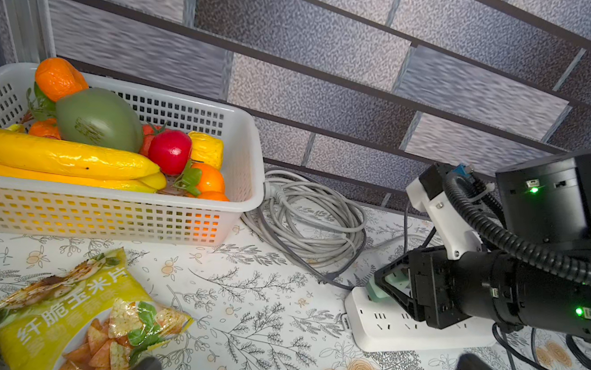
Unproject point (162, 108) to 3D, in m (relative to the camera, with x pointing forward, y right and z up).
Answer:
(0.519, -0.222, 0.119)

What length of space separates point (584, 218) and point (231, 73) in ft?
1.59

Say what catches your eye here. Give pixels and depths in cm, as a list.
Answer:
- red apple [171, 151]: 42.5 cm
- snack bag [76, 326]: 26.2 cm
- white lattice basket [66, 215]: 33.5 cm
- green mango [100, 119]: 38.6 cm

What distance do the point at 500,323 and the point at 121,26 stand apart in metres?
0.60

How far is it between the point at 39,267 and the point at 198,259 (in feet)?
0.55

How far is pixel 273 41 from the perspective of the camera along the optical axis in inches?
19.64

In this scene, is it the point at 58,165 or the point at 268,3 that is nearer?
the point at 58,165

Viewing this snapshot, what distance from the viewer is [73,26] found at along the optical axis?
0.47m

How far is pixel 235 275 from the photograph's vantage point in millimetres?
402

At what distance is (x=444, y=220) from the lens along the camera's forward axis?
29.6cm

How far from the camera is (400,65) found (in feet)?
1.73

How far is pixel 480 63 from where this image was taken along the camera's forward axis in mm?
532

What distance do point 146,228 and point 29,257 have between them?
0.12 metres

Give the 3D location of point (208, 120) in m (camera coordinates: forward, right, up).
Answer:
(0.539, -0.152, 0.104)

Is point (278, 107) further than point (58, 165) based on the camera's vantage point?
Yes

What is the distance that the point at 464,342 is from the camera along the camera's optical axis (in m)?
0.39

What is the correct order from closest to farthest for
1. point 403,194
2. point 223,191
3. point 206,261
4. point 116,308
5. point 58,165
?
point 116,308
point 58,165
point 206,261
point 223,191
point 403,194

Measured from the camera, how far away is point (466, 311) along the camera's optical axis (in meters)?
0.27
